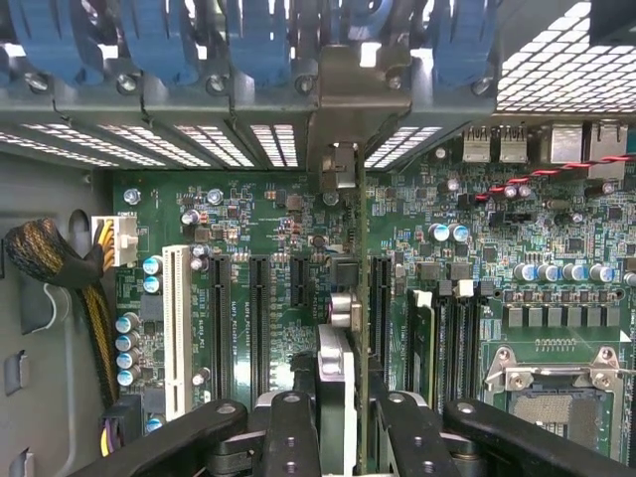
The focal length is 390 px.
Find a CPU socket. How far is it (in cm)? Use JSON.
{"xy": [552, 398], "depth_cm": 20.7}
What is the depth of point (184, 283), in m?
0.192
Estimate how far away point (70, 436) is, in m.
0.175
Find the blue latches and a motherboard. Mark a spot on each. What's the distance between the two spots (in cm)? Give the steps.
Blue latches: at (252, 40), depth ≈ 7.7 cm
Motherboard: at (259, 213), depth ≈ 20.0 cm
Offset in the image plane ≈ 3.0 cm
Depth offset = 20.0 - 7.7 = 12.3 cm
Distance = √(offset in the image plane² + depth offset²) = √(3.0² + 12.3²) = 12.7 cm
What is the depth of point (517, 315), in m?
0.202
